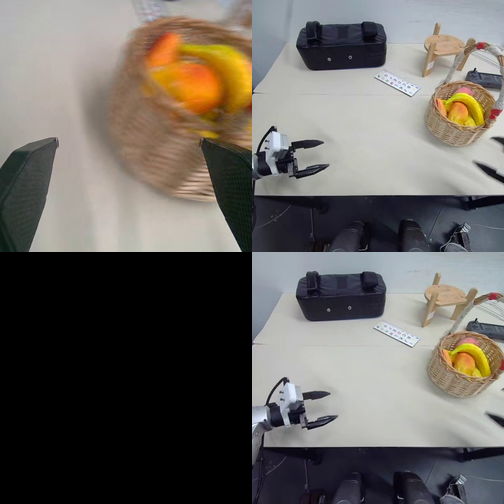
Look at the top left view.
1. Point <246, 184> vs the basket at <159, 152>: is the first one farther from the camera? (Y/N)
N
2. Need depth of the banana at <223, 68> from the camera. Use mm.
214 millimetres
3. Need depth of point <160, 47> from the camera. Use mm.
224 millimetres
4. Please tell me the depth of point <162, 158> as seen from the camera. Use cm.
19.1 centimetres
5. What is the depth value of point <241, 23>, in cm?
43.5 centimetres
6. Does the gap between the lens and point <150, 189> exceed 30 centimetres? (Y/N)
N
